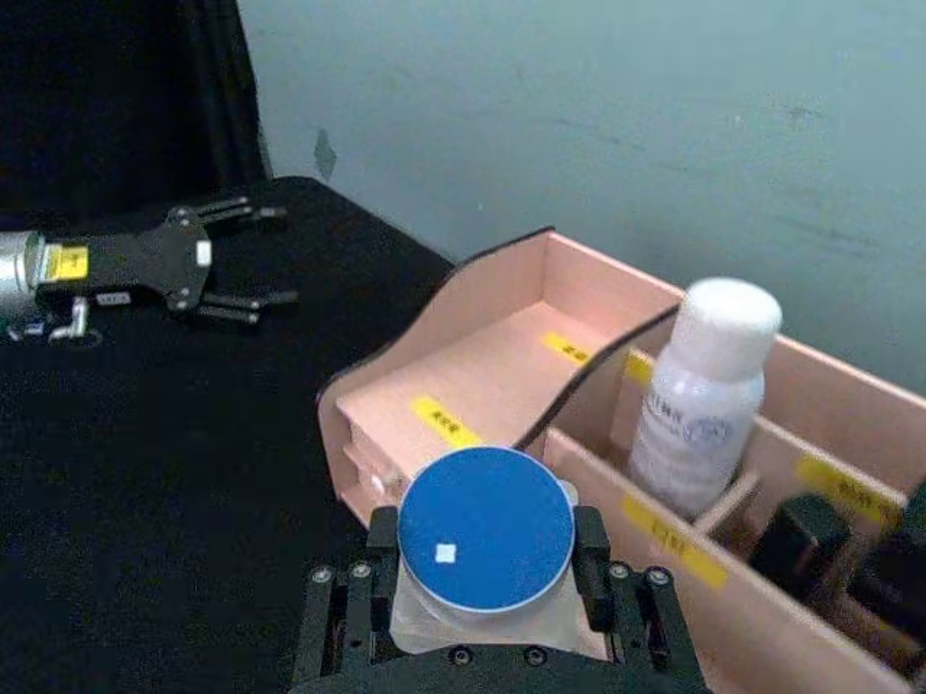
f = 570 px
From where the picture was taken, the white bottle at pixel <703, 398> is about 21.8 cm away.
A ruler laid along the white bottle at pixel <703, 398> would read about 10.1 cm.
